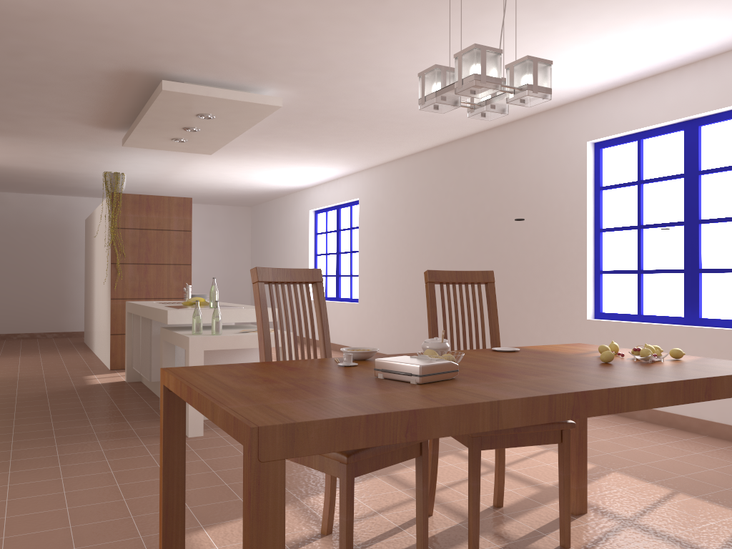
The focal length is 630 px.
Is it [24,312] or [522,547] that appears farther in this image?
[24,312]

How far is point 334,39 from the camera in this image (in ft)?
12.8

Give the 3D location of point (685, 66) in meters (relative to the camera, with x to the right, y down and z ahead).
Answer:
(2.20, -1.43, 4.35)

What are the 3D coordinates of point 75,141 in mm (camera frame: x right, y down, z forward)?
(-3123, -1425, 6813)

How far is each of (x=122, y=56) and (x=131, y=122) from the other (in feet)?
6.08

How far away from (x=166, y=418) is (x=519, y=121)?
4.75 meters

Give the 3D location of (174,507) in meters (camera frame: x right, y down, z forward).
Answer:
(-0.59, 0.71, 1.94)

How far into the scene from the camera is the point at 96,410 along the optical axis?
16.1 feet

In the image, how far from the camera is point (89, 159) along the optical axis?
7.82 metres

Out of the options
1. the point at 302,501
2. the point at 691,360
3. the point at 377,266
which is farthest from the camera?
the point at 377,266

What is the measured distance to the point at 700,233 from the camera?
435 cm

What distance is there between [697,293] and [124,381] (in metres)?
5.18

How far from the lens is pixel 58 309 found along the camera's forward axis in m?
11.1

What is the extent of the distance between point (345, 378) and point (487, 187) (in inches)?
188

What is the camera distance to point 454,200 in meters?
6.69

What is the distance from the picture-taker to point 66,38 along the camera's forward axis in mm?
3908

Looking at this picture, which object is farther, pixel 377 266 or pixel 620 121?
pixel 377 266

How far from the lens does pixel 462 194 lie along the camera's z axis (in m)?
6.57

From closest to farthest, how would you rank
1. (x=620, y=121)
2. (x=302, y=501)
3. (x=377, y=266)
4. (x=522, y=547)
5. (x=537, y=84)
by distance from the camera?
(x=537, y=84), (x=522, y=547), (x=302, y=501), (x=620, y=121), (x=377, y=266)

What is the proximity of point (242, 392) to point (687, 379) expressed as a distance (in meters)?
1.22

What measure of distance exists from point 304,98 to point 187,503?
11.1 feet

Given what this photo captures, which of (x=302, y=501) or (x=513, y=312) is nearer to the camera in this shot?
(x=302, y=501)

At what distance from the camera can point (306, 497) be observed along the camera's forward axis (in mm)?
2953
